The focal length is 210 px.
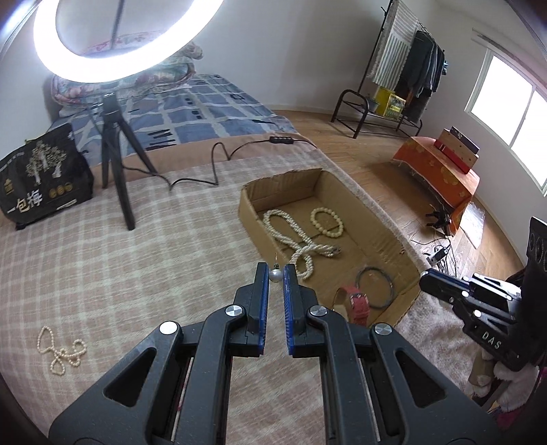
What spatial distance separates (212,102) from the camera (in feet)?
2.413

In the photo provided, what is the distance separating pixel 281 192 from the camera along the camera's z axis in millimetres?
342

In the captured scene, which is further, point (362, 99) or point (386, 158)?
point (362, 99)

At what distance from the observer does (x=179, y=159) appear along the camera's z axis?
1.307 ft

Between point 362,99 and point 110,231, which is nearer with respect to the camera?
point 110,231

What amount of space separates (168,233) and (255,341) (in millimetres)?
255

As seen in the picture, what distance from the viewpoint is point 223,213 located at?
0.327m

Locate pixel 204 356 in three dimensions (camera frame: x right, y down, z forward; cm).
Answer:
(-2.2, 4.5, 5.4)

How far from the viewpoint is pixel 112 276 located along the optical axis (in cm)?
20.8

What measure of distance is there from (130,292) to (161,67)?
0.949 metres

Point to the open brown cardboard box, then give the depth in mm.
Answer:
[247,202], 263 mm

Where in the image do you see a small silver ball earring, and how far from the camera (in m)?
(275, 276), 0.122 m

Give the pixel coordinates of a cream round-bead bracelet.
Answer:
(327, 223)

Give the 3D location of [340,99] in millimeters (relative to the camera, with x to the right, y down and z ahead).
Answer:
(601, -1045, 1625)

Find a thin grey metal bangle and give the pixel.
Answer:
(374, 287)

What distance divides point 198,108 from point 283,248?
2.088ft

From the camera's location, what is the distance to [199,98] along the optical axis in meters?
0.728

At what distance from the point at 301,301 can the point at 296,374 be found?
0.560ft

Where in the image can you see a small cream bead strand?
[62, 353]

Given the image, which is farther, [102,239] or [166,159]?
[166,159]

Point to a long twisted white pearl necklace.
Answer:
(291, 236)

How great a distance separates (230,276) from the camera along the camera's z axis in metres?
0.256

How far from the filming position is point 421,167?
128.0cm
